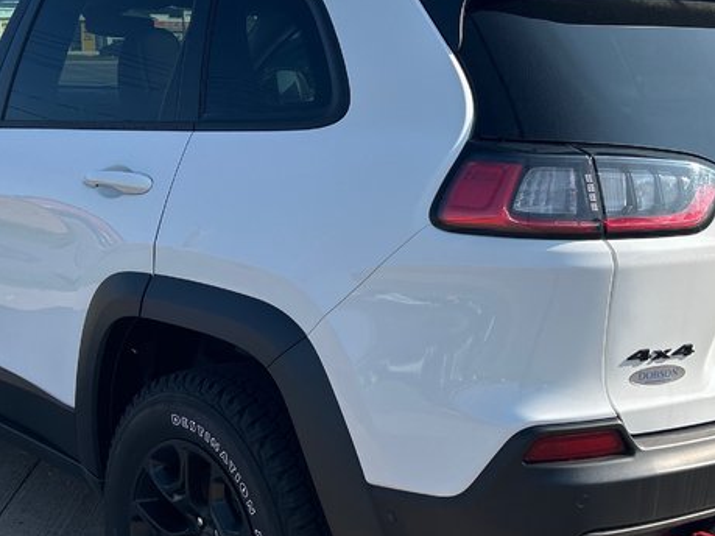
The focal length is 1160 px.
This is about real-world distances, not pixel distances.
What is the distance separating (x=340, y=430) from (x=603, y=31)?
1.04 meters

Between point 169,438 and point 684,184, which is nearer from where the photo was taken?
point 684,184

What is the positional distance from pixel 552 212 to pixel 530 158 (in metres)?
0.12

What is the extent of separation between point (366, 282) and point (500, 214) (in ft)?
1.00

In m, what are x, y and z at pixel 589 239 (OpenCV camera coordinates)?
(0.44, -0.05, 2.19)

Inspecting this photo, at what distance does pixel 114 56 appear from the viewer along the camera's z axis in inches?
127

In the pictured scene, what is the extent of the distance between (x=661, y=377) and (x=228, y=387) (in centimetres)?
96

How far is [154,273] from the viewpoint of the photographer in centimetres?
280

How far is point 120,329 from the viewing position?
300 cm

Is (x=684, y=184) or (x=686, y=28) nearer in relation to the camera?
(x=684, y=184)

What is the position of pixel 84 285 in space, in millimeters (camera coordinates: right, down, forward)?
(-711, 47, 3041)

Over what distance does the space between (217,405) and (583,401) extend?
858 mm

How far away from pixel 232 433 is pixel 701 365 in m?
1.01

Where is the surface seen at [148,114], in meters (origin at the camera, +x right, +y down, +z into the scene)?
(-0.54, -0.40, 3.01)

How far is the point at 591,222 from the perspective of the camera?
7.21ft

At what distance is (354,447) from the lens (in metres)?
2.36

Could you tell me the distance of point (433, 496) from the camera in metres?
2.27

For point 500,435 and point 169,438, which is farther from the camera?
point 169,438

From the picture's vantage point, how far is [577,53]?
8.04 feet

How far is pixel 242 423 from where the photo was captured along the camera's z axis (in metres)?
2.56

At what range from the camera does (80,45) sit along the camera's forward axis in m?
3.36
